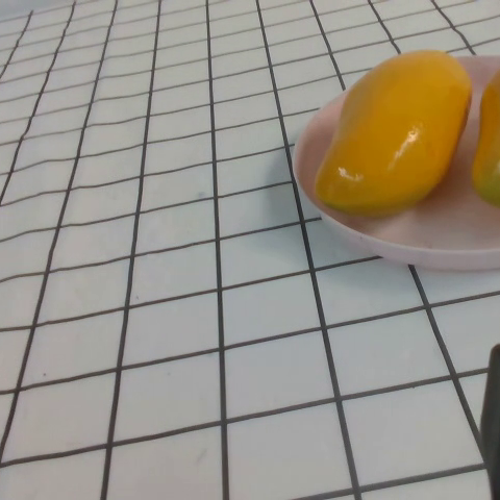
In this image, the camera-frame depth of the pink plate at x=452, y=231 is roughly 31.6 centimetres.
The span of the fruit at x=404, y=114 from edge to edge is 6.0 centimetres.
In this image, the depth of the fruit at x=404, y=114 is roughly 30.4 centimetres.
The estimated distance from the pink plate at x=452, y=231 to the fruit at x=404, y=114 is 6.3 centimetres.
